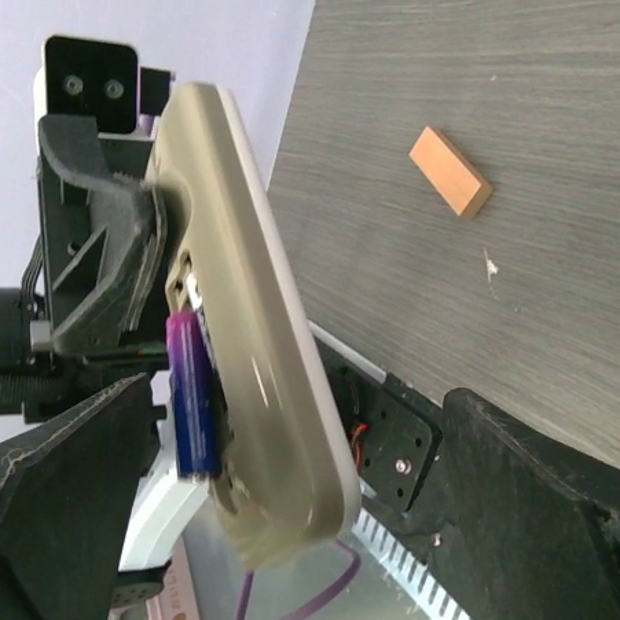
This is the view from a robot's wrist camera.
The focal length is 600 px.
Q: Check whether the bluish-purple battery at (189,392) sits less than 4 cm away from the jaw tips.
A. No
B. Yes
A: B
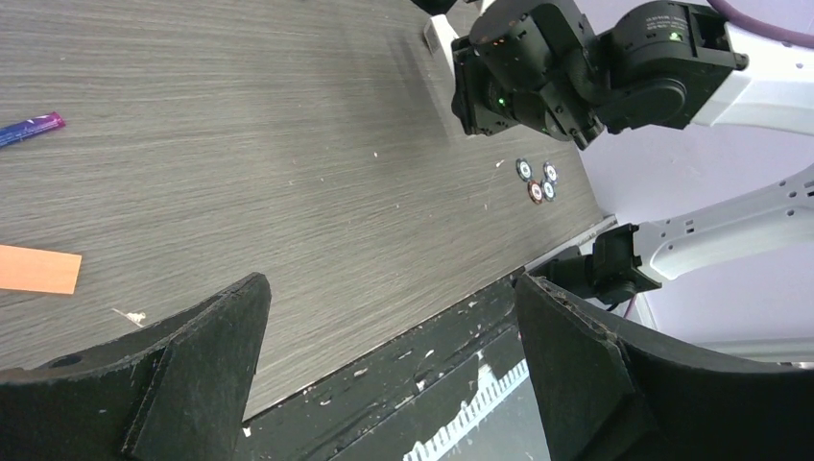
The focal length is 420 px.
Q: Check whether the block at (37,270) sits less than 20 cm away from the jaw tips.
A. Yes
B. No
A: B
